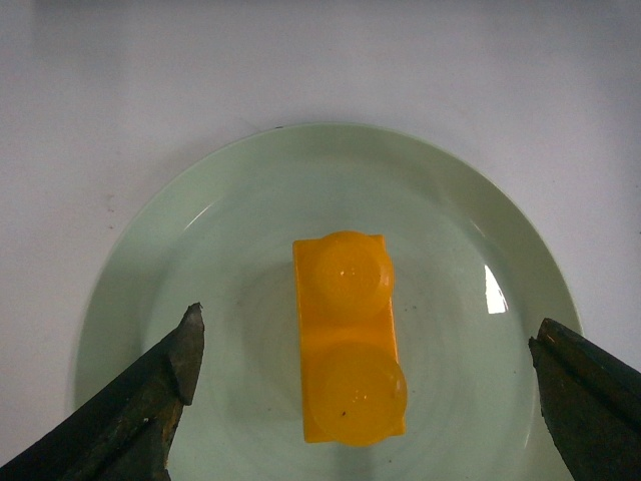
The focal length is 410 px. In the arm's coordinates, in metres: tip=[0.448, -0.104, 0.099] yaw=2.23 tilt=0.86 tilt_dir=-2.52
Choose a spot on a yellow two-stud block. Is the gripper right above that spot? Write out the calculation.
Yellow two-stud block: pixel (350, 336)
Where the gripper would land: (363, 343)
Error right in the picture ≈ -0.004 m
Error up in the picture ≈ 0.002 m
Picture right, in the arm's axes = (cos(yaw), sin(yaw)) = (cos(2.23), sin(2.23)) = (-0.612, 0.790)
Picture up, in the arm's axes = (-sin(yaw), cos(yaw)) = (-0.790, -0.612)
Move = error right · picture right + error up · picture up = -0.004 · (-0.612, 0.790) + 0.002 · (-0.790, -0.612) = (0.001, -0.004) m
Goal = tip + move = (0.448, -0.104) + (0.001, -0.004) = (0.449, -0.108) m
Distance to move = √(0.001² + (-0.004)²) = 0.004 m
Lined up (within 0.02 m)? 0.004 < 0.02, so yes
